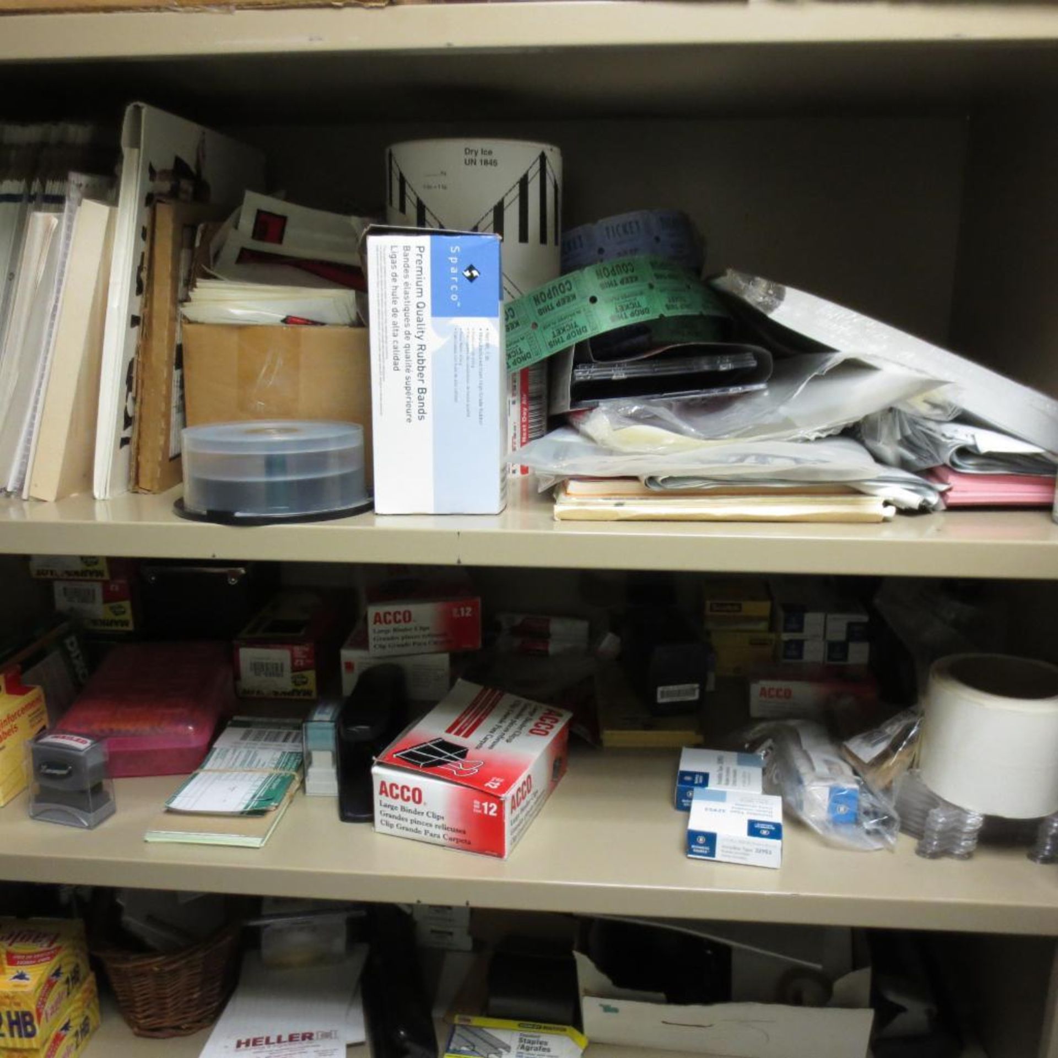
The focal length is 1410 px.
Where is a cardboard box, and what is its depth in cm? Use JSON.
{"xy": [163, 344], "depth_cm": 104.8}
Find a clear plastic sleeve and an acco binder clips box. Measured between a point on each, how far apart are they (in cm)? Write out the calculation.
Clear plastic sleeve: at (757, 413), depth ~ 101.2 cm
Acco binder clips box: at (471, 771), depth ~ 103.3 cm
Offset across the image ~ 33.3 cm
Depth offset = 103.3 - 101.2 = 2.1 cm
Straight-line distance = sqrt(offset across the image**2 + depth offset**2) = sqrt(33.3**2 + 2.1**2) = 33.4 cm
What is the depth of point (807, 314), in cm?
98.8
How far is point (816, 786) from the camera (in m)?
1.050
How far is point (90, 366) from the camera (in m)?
1.026
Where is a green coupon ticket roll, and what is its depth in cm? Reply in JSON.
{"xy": [604, 305], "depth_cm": 101.8}
